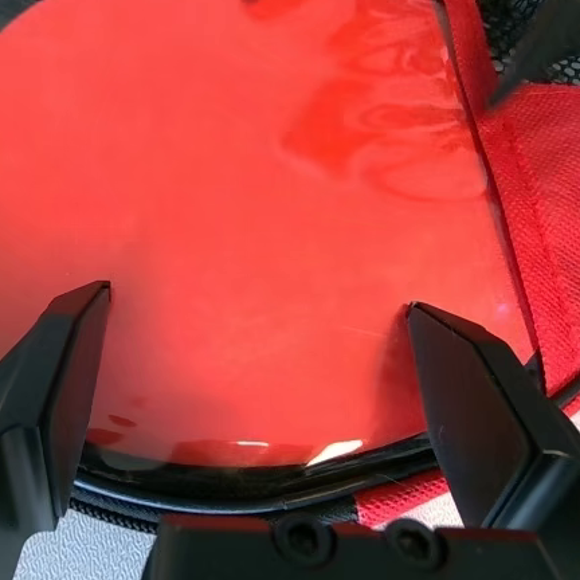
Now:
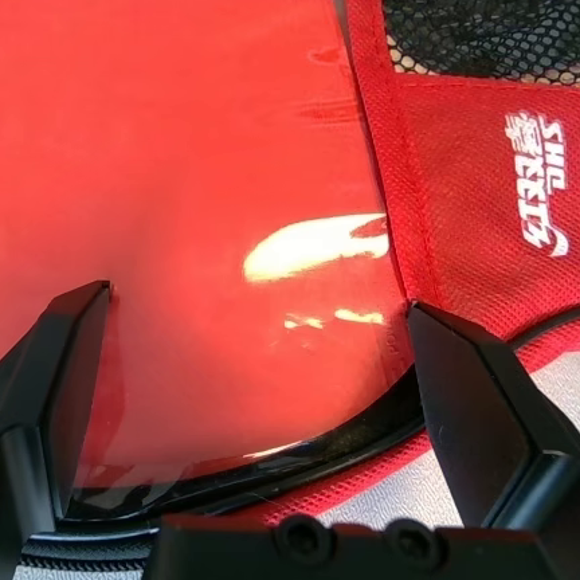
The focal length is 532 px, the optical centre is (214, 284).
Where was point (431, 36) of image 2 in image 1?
[531, 48]
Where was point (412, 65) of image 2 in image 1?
[515, 74]
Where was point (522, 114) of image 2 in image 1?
out of view
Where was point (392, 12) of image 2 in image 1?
[491, 27]
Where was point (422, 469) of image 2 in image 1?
hidden
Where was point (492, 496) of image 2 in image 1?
on the gripper
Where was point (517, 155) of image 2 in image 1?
out of view
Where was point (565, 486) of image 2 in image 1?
on the gripper
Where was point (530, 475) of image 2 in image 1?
on the gripper
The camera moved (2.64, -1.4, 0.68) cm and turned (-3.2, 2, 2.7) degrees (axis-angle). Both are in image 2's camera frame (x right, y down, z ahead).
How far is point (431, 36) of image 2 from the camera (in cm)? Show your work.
Same point in image 1: (531, 48)
Lens distortion: small
Corrected for the turn = (531, 48) rotated by (3.2, -2, -2.7) degrees = (502, 2)
Parallax in x = 502 - 431 = 71 px
Pixels from centre = 502 - 214 = 288 px
Depth = (focal length · move right - pixels from centre · move ahead) / parallax = (532 · 2.64 - 288 · 0.68) / 71 = (1404.48 - 195.84) / 71 = 1208.64 / 71 = 17.0 cm
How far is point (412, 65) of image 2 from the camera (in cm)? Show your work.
Same point in image 1: (515, 74)
Lens distortion: small
Corrected for the turn = (515, 74) rotated by (3.2, -2, -2.7) degrees = (487, 29)
Parallax in x = 487 - 412 = 75 px
Pixels from centre = 487 - 214 = 273 px
Depth = (focal length · move right - pixels from centre · move ahead) / parallax = (532 · 2.64 - 273 · 0.68) / 75 = (1404.48 - 185.64) / 75 = 1218.84 / 75 = 16.3 cm
